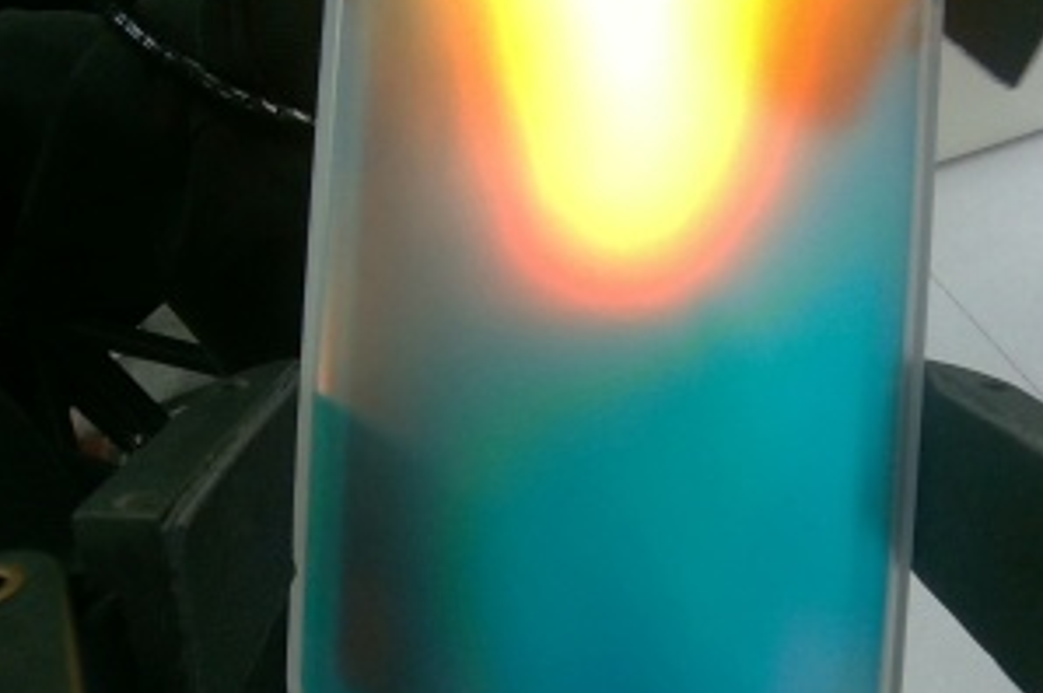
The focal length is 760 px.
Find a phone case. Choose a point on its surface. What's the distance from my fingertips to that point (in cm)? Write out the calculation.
Where the fingertips would meet: pixel (591, 411), depth: about 11.2 cm
Phone case: pixel (610, 362), depth: about 8.0 cm
Forward = object depth - fingertip depth = 8.0 - 11.2 = -3.2 cm
Right of the fingertips: about 0.0 cm
Down from the fingertips: about -0.7 cm
Straight-line distance = sqrt(forward^2 + right^2 + down^2) = sqrt((-3.2)^2 + 0.0^2 + (-0.7)^2) = 3.3 cm
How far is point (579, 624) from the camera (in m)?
0.08
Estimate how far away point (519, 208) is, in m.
0.08
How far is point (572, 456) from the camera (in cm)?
8.0
